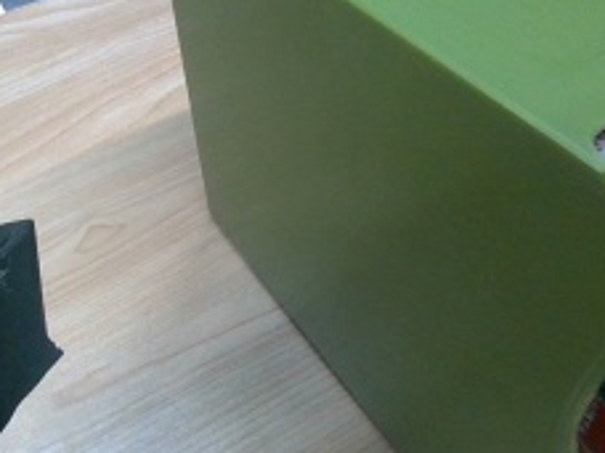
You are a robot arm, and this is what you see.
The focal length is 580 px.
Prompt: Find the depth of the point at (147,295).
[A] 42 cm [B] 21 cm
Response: [B]

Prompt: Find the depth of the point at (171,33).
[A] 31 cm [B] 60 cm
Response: [A]

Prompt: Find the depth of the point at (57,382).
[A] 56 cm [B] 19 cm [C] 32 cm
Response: [B]

